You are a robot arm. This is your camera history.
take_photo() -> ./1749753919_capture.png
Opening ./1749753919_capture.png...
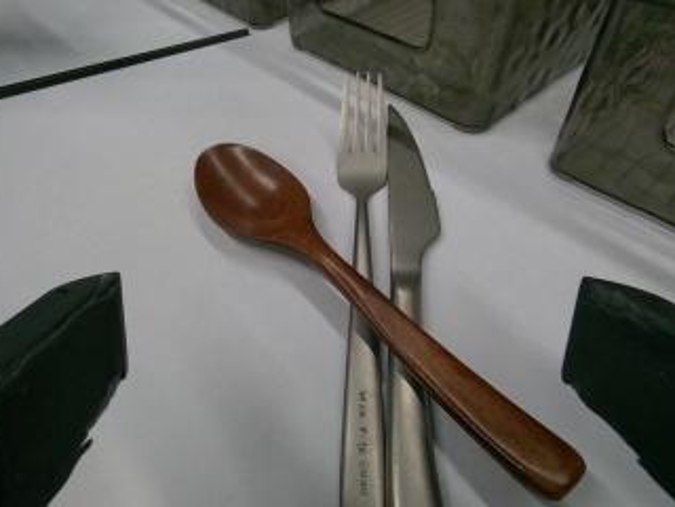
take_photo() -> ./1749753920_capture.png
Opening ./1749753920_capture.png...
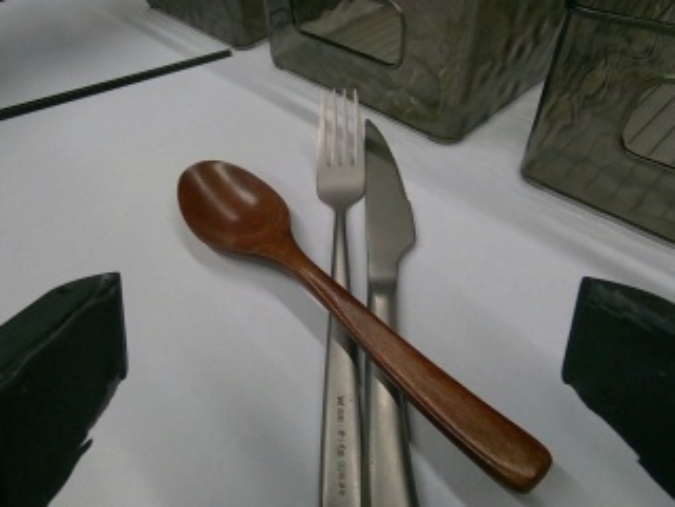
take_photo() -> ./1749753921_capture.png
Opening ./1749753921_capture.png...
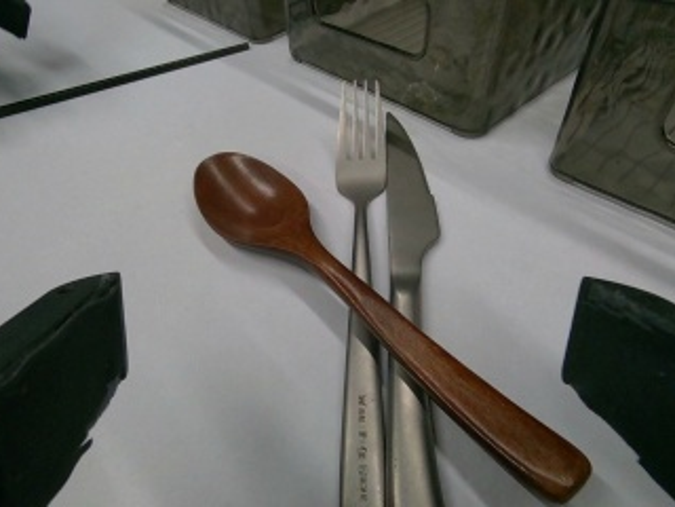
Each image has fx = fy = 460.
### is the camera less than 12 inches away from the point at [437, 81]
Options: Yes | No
Yes

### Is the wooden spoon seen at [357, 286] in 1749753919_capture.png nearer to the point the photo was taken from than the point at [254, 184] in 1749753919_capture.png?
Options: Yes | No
Yes

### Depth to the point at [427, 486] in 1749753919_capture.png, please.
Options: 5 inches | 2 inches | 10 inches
5 inches

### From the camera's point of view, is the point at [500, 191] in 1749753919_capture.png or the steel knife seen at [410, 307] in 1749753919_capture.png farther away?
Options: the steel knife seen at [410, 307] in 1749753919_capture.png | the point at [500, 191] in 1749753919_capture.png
the point at [500, 191] in 1749753919_capture.png

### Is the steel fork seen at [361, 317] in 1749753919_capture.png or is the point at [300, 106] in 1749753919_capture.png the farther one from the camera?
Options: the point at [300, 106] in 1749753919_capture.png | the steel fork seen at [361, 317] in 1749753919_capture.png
the point at [300, 106] in 1749753919_capture.png

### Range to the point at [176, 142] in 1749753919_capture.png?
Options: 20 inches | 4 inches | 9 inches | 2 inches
9 inches

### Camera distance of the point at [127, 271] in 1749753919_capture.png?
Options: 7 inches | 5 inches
7 inches

